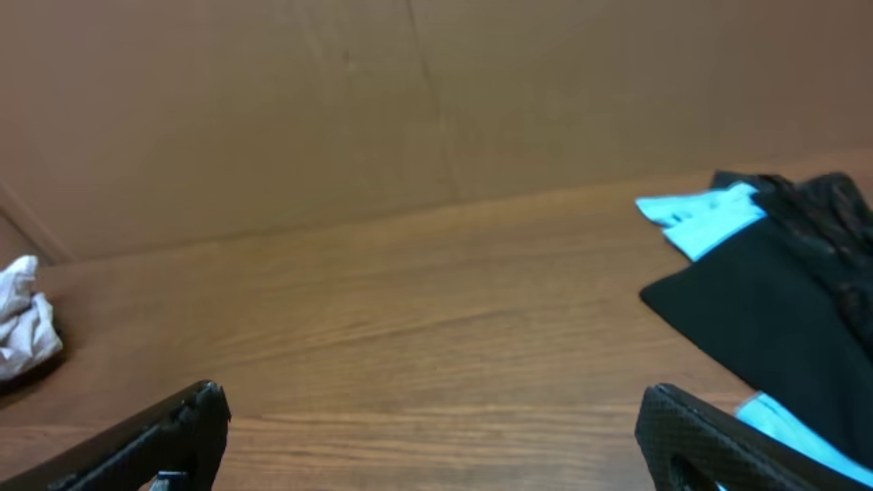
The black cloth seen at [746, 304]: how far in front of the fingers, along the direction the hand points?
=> About 10.0 inches.
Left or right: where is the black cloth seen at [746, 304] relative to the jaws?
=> Right.
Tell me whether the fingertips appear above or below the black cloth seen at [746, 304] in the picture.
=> Below.
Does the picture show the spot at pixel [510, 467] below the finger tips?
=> Yes.
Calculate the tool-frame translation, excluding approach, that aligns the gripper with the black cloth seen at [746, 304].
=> Right 10.6 inches; down 5.3 inches.
